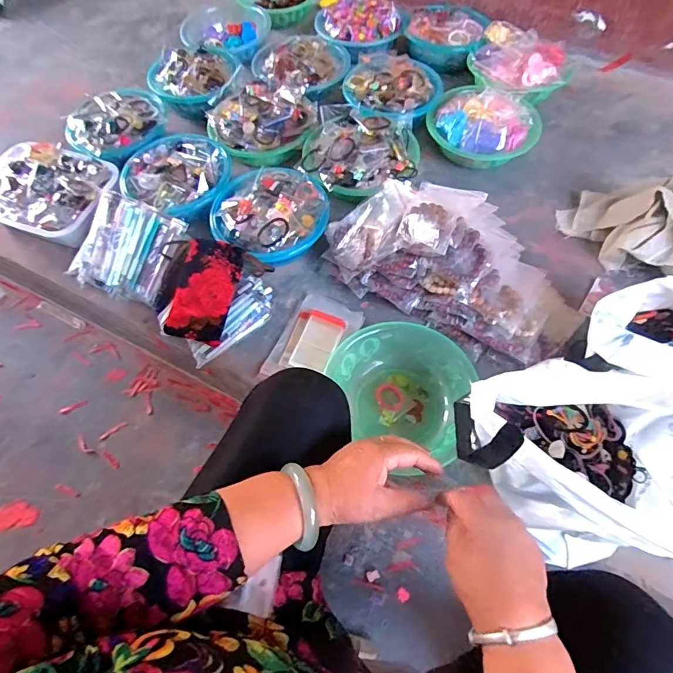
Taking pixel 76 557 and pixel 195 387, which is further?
pixel 195 387

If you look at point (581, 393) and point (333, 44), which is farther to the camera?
point (333, 44)

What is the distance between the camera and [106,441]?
89.0cm

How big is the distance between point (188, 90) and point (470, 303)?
0.83m

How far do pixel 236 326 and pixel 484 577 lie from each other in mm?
545

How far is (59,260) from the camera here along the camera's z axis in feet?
2.86

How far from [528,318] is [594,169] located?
41.3 centimetres

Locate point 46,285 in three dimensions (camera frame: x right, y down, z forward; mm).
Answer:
(-616, -109, 907)

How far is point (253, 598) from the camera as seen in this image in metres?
0.39

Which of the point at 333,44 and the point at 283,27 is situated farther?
the point at 283,27

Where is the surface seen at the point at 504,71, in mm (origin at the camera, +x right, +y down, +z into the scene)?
(380, -602, 971)

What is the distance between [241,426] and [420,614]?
51.0 centimetres

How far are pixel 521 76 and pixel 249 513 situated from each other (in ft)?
3.47

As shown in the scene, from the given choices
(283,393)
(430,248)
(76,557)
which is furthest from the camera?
(430,248)

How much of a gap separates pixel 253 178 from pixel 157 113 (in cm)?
29.5

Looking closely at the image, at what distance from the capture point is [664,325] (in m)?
0.68

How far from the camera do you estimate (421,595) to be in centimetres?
73.5

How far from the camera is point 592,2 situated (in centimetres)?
105.1

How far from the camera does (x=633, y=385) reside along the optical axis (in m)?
0.55

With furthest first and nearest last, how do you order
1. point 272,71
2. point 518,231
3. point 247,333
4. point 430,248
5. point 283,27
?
1. point 283,27
2. point 272,71
3. point 518,231
4. point 247,333
5. point 430,248

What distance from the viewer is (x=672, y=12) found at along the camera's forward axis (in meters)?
0.99

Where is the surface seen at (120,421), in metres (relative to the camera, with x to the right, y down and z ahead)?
(-0.458, 0.180, 0.908)

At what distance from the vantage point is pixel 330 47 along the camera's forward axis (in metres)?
1.07
